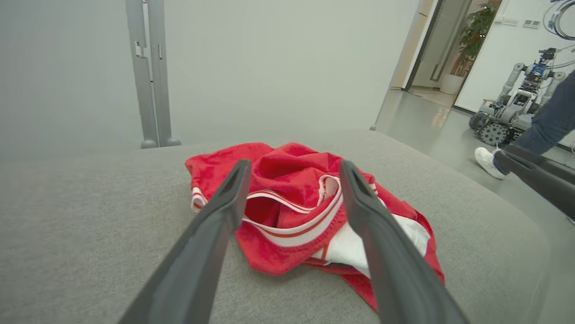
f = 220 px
(1) Check which of the point at x=308, y=38 and the point at x=97, y=148 is farther from the camera. Answer in a sentence.
Solution: Measured from the camera, the farther of the point at x=308, y=38 and the point at x=97, y=148 is the point at x=308, y=38.
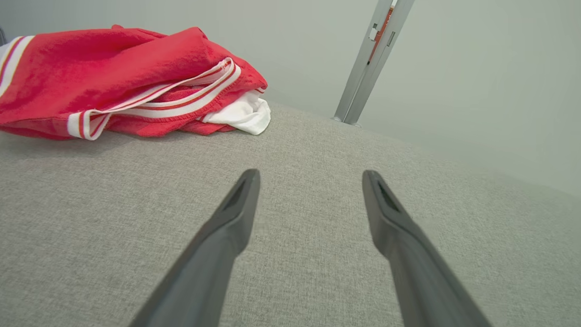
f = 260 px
(2) Check which of the point at x=315, y=11 and the point at x=400, y=167 is farther from the camera. Answer in a sentence.
Solution: Measured from the camera, the farther of the point at x=315, y=11 and the point at x=400, y=167 is the point at x=315, y=11.
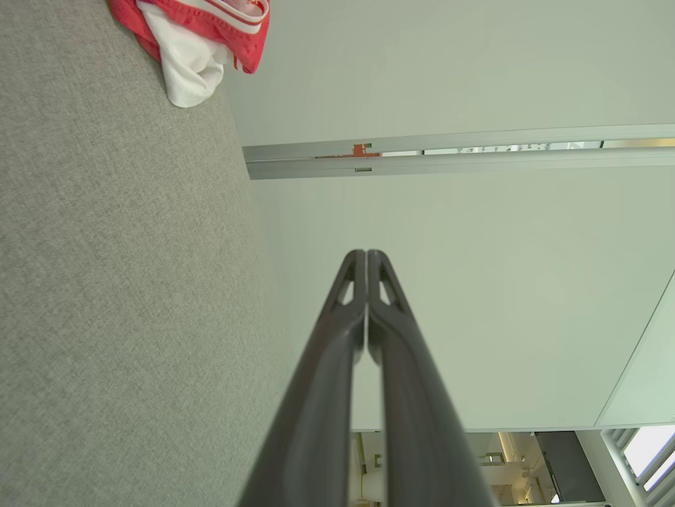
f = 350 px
(3) Check which of the point at x=427, y=303 and the point at x=91, y=72 is farther from the camera. Answer in a sentence.
Solution: Measured from the camera, the farther of the point at x=427, y=303 and the point at x=91, y=72 is the point at x=427, y=303.
